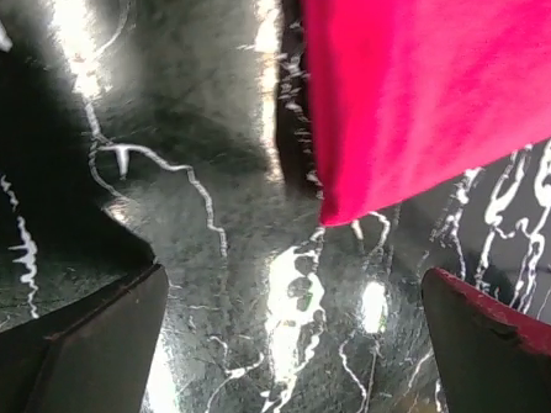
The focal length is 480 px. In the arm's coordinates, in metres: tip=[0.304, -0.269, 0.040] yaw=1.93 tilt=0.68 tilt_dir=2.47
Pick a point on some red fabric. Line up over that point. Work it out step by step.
Red fabric: pixel (466, 40)
Going straight down, the gripper lands at: (248, 240)
Error right in the image ≈ 0.072 m
Error up in the image ≈ 0.064 m
Image right, in the arm's axes = (cos(yaw), sin(yaw)) = (cos(1.93), sin(1.93)) = (-0.352, 0.936)
Image up, in the arm's axes = (-sin(yaw), cos(yaw)) = (-0.936, -0.352)
Move = error right × image right + error up × image up = 0.072 × (-0.352, 0.936) + 0.064 × (-0.936, -0.352) = (-0.085, 0.045) m
Goal = tip + move = (0.304, -0.269) + (-0.085, 0.045) = (0.219, -0.224) m
Length of the move = √((-0.085)² + 0.045²) = 0.096 m
Already lined up (within 0.02 m)? 0.096 ≥ 0.02, so no
